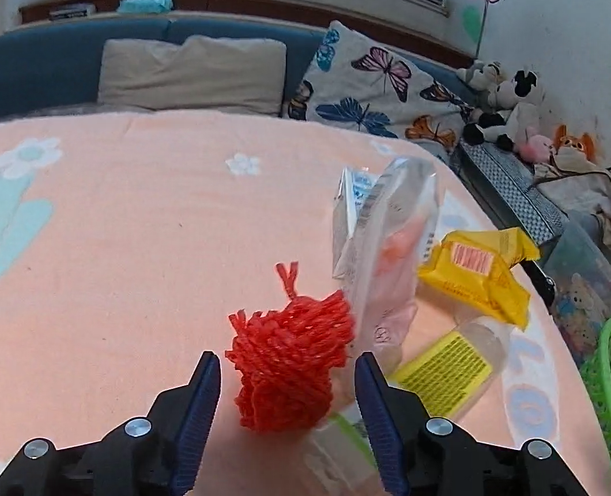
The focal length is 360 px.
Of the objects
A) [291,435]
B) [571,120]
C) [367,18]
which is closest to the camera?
[291,435]

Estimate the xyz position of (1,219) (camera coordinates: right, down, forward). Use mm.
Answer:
(-274, -32, 233)

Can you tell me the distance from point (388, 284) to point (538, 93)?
1.284 m

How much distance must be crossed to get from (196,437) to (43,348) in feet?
0.538

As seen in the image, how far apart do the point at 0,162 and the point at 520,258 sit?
0.543 meters

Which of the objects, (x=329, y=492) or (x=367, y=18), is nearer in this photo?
(x=329, y=492)

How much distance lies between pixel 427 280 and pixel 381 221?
10.1 cm

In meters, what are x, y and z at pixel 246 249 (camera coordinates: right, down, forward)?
(-0.046, 0.001, 0.278)

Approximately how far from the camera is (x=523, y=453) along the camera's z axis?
6.1cm

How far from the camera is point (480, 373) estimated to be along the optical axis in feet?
0.564

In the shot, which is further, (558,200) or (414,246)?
(558,200)

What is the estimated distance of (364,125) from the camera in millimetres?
1041

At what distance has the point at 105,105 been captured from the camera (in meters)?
0.919

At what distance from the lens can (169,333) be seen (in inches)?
8.12

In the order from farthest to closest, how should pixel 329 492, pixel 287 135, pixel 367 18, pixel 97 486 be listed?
pixel 367 18
pixel 287 135
pixel 329 492
pixel 97 486

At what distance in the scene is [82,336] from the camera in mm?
187

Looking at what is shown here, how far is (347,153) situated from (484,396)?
327mm

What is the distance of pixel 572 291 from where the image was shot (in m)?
0.703

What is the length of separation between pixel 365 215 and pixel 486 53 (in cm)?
164.2

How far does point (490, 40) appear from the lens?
125.3cm

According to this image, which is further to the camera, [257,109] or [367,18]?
[367,18]

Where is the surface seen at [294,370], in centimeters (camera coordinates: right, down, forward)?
(-0.4, 5.2, 14.4)

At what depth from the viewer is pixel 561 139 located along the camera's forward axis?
0.927 m
